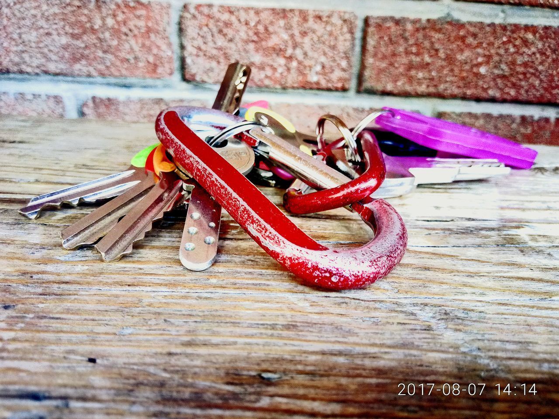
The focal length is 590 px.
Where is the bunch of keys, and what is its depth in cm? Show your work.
Pixel: (219, 180)
Edges: (20, 211), (529, 157)
Size in pixels = √((529 − 20)² + (211 − 157)²) = 512 px
Actual size ≈ 15.2 cm
Distance from the camera = focal length × actual size / size in pixels = 590 × 15.2 / 512 = 17.5 cm
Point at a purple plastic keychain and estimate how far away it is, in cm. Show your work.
Pixel: (455, 137)
Edges: (377, 117), (534, 159)
Size in pixels = √((534 − 377)² + (159 − 117)²) = 163 px
Actual size ≈ 5.9 cm
Distance from the camera = focal length × actual size / size in pixels = 590 × 5.9 / 163 = 21.4 cm
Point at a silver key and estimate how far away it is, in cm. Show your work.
Pixel: (85, 191)
Edges: (19, 211), (144, 173)
Size in pixels = √((144 − 19)² + (211 − 173)²) = 131 px
Actual size ≈ 4.1 cm
Distance from the camera = focal length × actual size / size in pixels = 590 × 4.1 / 131 = 18.5 cm
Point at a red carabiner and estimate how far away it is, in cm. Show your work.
Pixel: (278, 225)
Edges: (155, 129), (385, 274)
Size in pixels = √((385 − 155)² + (274 − 129)²) = 272 px
Actual size ≈ 7.1 cm
Distance from the camera = focal length × actual size / size in pixels = 590 × 7.1 / 272 = 15.4 cm
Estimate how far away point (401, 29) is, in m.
0.261
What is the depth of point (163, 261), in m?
0.160
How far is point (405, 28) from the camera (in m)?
0.261
